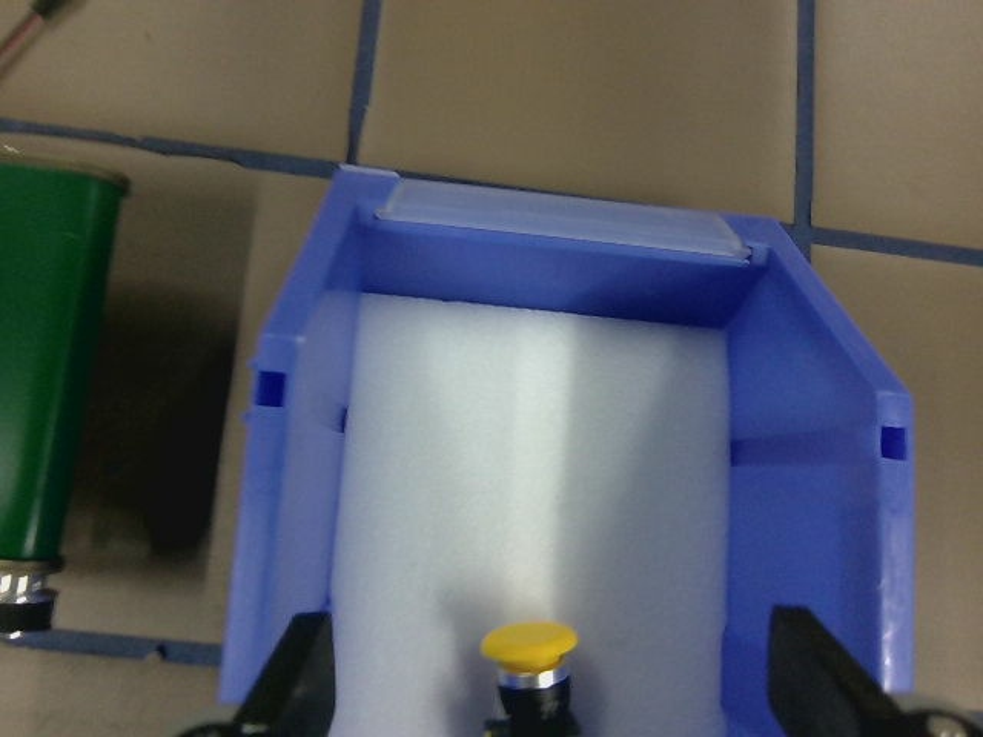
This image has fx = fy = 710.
length the yellow button please
A rough figure will do. 4 centimeters
